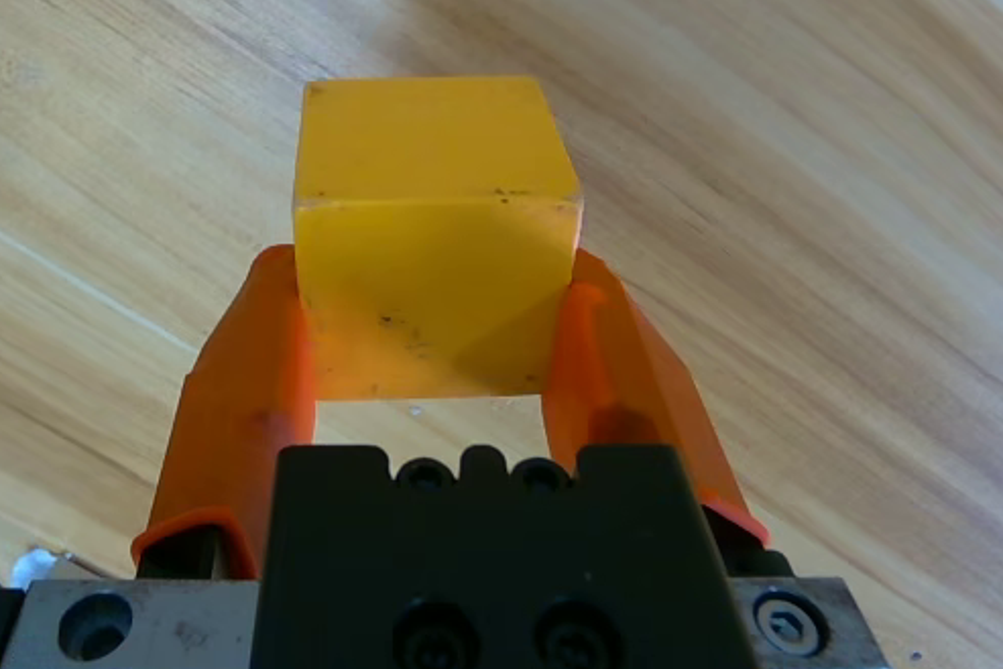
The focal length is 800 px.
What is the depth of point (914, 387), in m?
0.244
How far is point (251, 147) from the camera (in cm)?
22.9
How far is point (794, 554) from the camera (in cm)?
27.5
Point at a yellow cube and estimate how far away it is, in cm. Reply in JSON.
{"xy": [436, 192], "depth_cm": 11.7}
